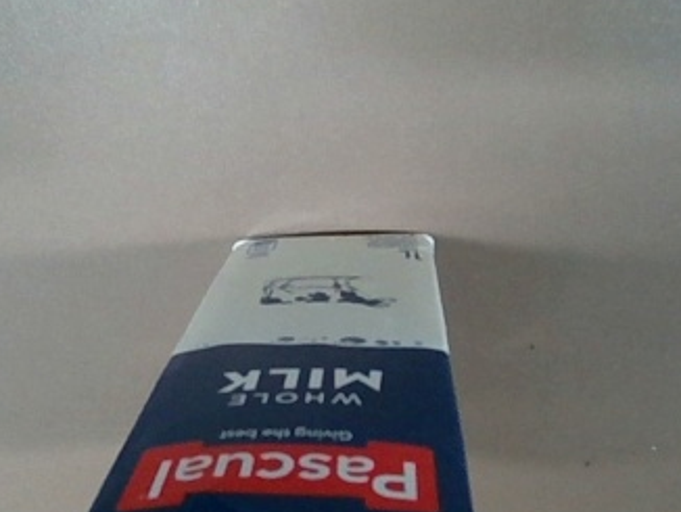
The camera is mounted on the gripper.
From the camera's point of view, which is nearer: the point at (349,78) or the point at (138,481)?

The point at (138,481)

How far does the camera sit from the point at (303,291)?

24.2cm

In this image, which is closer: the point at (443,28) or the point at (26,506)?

The point at (443,28)

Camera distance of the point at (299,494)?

14.0cm

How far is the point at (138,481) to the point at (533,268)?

19.8cm

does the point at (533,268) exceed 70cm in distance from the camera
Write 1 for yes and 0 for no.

0

